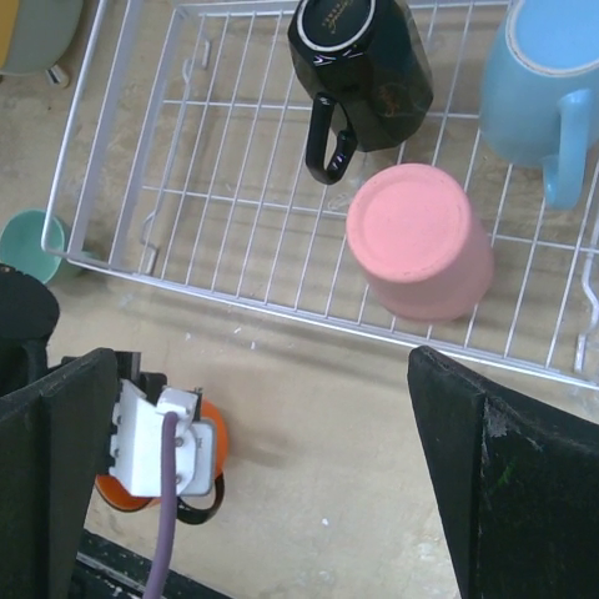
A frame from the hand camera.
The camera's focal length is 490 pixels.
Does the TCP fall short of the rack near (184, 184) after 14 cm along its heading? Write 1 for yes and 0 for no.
1

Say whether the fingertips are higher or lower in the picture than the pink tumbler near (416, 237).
The fingertips are lower in the picture.

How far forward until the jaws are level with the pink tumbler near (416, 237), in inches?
About 3.7 in, forward only.

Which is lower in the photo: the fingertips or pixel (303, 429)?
In the photo, pixel (303, 429) appears lower than the fingertips.

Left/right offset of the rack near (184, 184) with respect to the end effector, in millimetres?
82 mm left, roughly.

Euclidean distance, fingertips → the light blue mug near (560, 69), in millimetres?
Approximately 217 mm.

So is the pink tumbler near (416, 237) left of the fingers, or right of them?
Hmm, right.

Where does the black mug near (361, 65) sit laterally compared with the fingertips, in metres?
It comes to 0.057 m right.

